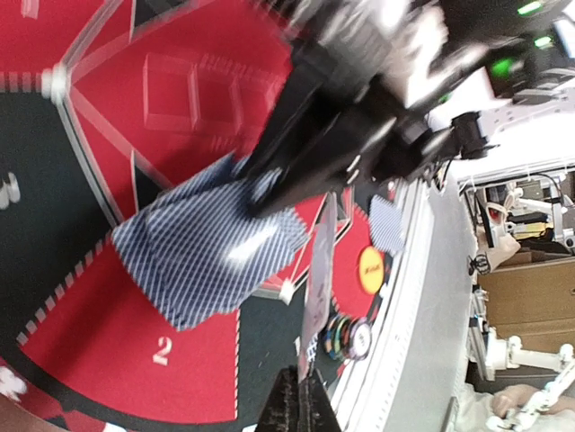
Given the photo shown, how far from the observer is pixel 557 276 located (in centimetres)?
203.3

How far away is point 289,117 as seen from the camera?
150 mm

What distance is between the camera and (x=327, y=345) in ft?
0.791

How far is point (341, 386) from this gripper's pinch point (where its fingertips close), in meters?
0.198

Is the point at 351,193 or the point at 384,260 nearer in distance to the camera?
the point at 351,193

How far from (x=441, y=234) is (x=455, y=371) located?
0.321 meters

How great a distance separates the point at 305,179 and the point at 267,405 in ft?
0.343

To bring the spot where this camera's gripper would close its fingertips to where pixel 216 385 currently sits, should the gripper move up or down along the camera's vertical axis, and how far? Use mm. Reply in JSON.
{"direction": "down", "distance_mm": 47}

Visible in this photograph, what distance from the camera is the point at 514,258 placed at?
246.2 centimetres

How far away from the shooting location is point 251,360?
0.617 feet

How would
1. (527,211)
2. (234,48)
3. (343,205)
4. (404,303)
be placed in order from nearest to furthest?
(234,48)
(343,205)
(404,303)
(527,211)

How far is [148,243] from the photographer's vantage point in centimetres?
12.6

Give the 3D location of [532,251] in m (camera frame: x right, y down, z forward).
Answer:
(2.344, 0.265, 2.372)

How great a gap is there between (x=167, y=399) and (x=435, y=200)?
56.3cm

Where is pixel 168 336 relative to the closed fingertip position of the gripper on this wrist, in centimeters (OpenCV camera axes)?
(-7.2, 0.9, 5.6)

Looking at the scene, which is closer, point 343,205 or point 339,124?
point 339,124

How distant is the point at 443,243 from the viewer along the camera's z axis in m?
0.560

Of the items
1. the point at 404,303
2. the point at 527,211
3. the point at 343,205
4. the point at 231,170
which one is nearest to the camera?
the point at 231,170

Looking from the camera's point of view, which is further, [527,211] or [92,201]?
[527,211]

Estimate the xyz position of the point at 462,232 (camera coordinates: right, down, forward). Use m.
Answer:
(0.443, 0.021, 0.727)

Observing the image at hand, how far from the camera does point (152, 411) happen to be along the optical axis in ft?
0.429

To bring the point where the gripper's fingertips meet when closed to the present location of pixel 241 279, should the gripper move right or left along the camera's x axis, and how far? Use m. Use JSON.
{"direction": "left", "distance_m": 0.030}

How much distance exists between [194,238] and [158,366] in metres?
0.075

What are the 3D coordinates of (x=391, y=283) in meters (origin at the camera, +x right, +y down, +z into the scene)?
(0.116, 0.072, 0.352)

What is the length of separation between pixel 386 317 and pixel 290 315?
16.1cm

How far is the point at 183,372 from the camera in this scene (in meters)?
0.151

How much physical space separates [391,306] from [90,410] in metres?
0.323
